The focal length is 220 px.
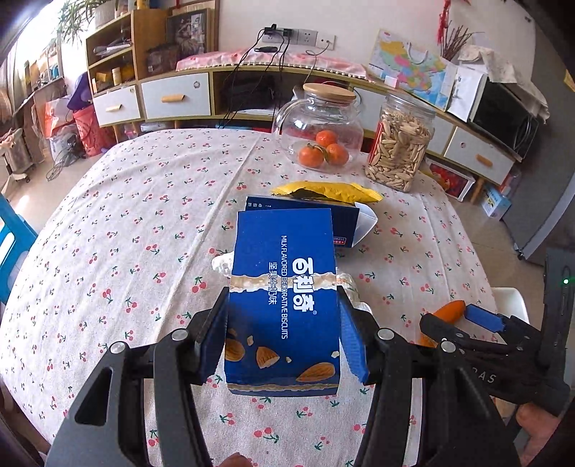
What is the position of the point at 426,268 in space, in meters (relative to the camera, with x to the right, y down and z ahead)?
(0.180, 0.038, 0.234)

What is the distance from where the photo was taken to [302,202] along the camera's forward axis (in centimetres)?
19.3

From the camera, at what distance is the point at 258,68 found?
2.147 feet

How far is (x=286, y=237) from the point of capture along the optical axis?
0.12 m

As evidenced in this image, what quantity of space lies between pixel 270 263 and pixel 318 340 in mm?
45

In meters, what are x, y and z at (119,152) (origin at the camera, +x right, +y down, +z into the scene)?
(-0.372, -0.193, 0.372)

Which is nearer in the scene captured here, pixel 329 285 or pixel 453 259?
pixel 329 285

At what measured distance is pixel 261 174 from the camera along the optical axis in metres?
0.32

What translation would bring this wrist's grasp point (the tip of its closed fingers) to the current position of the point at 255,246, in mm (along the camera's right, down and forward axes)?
(-14, -30, -13)

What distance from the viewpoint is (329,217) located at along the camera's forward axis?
122mm

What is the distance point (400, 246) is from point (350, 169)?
164 mm

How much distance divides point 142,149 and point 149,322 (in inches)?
14.65

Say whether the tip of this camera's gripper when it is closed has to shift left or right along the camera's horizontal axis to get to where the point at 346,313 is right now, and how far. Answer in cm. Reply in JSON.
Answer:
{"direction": "right", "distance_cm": 2.8}

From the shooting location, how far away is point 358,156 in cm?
38.6

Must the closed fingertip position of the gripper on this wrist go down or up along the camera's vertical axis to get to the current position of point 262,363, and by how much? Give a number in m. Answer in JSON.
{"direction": "down", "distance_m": 0.021}

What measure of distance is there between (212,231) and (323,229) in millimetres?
158

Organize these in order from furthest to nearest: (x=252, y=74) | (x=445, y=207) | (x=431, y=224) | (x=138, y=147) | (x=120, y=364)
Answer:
(x=252, y=74)
(x=138, y=147)
(x=445, y=207)
(x=431, y=224)
(x=120, y=364)

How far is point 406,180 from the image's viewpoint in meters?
0.31

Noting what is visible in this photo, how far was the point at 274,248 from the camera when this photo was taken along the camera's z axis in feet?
0.38

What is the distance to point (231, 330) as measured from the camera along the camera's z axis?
9.6 centimetres

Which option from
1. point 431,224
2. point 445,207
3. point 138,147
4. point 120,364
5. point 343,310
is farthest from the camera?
point 138,147

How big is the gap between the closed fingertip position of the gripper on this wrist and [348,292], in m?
0.07

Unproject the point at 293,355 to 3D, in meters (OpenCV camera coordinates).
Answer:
(0.004, 0.052, 0.088)

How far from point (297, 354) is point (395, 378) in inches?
1.84

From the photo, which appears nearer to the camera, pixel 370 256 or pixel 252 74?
pixel 370 256

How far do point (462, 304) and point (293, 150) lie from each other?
1.041 feet

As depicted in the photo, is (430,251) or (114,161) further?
(114,161)
